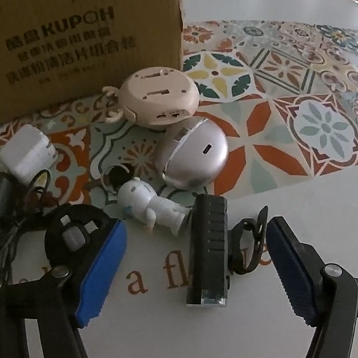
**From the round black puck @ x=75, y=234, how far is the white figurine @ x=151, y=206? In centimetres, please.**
My estimate is 5.3 cm.

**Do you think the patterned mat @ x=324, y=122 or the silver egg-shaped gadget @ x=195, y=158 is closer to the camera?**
The silver egg-shaped gadget sits closer.

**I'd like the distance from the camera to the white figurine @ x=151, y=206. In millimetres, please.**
Around 155 mm.

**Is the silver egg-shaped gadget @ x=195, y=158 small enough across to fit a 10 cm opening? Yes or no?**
Yes

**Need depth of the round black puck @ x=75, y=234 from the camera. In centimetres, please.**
Looks like 13.7 cm.

